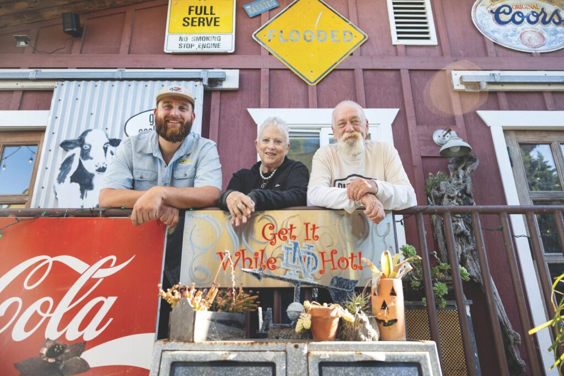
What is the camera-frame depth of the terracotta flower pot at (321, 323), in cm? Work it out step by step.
Edge pixels: (322, 305), (322, 341)
Physical size across the view ≈ 16.0 cm
Size in pixels = 341 - 305 = 36 px
Focal length ≈ 380 px
Depth = focal length * physical size / size in pixels = 380 * 16.0 / 36 = 168.9 cm
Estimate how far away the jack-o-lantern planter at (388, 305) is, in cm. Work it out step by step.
Edge pixels: (386, 278), (390, 340)
Physical size across the view ≈ 29.4 cm
Size in pixels = sqrt((390 - 386)^2 + (340 - 278)^2) = 62 px
Depth = focal length * physical size / size in pixels = 380 * 29.4 / 62 = 180.2 cm
